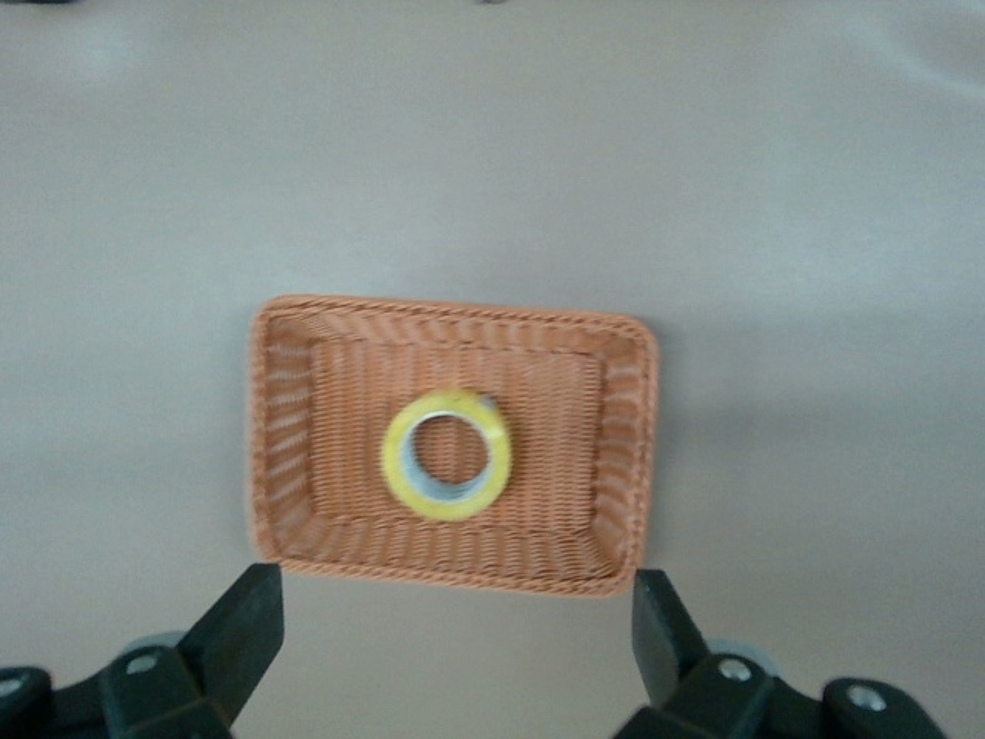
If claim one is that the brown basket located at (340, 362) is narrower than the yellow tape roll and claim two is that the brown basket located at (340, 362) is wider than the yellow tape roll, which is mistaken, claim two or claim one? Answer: claim one
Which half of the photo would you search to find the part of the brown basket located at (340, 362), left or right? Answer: left
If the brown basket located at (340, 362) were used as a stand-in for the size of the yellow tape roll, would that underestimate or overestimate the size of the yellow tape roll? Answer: overestimate
